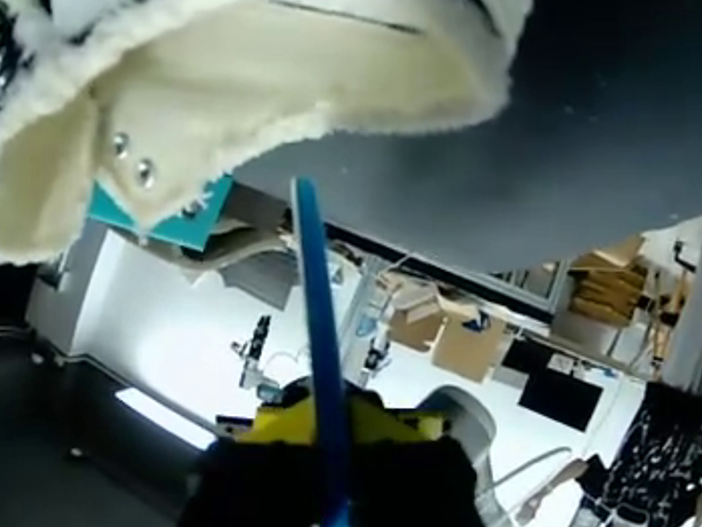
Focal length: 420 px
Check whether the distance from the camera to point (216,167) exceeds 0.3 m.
No.
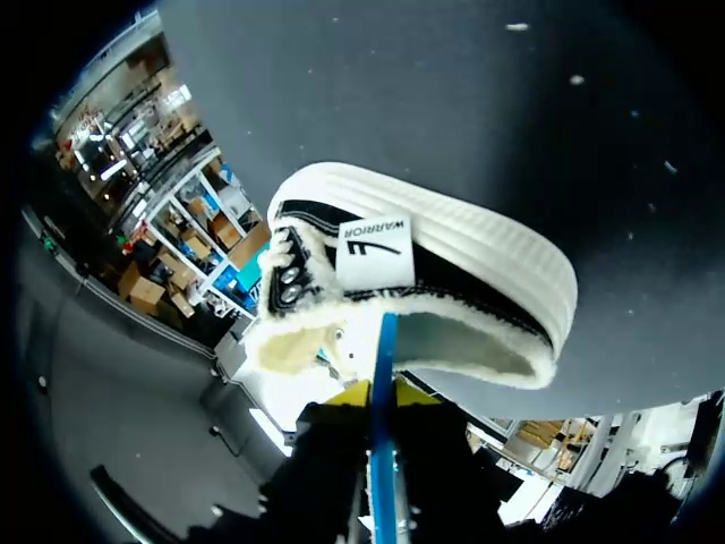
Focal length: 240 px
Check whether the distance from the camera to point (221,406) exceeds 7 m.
No.
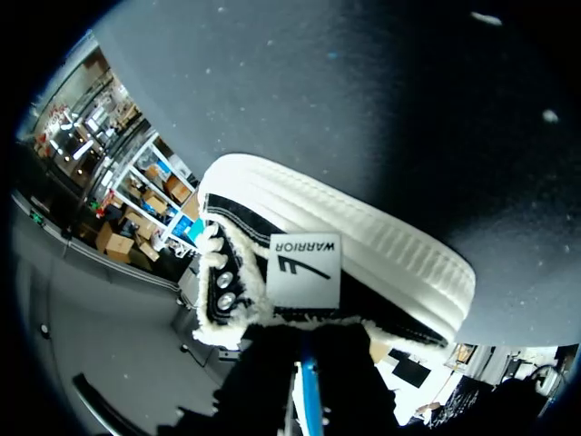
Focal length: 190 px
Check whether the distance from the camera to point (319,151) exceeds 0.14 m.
No.
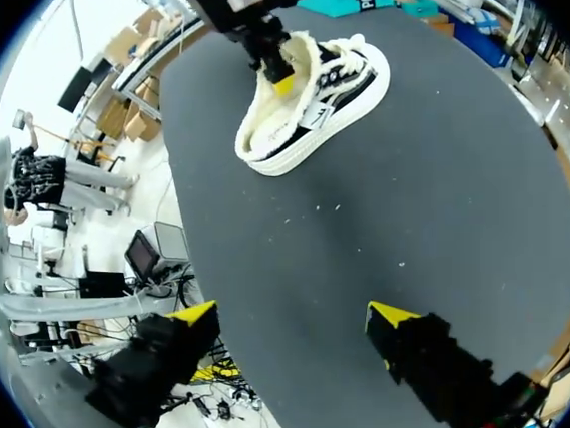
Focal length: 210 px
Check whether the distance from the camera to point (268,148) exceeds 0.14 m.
Yes.
